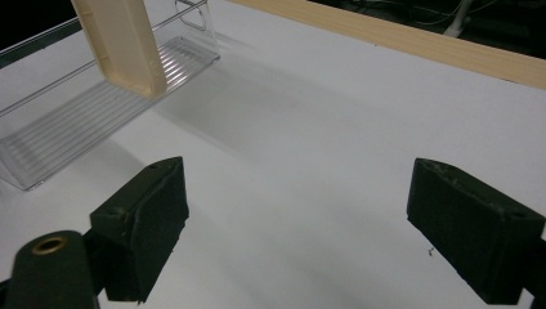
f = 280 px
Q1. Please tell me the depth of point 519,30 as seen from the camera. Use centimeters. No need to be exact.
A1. Close to 137 cm.

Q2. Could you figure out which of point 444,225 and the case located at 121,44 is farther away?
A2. It's the case located at 121,44.

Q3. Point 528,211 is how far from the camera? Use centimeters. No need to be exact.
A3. Around 6 cm.

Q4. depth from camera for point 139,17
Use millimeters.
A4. About 164 mm from the camera.

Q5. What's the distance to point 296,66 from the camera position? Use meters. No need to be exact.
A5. It's about 0.33 m away.

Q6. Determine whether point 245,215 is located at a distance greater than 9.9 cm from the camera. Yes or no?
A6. Yes

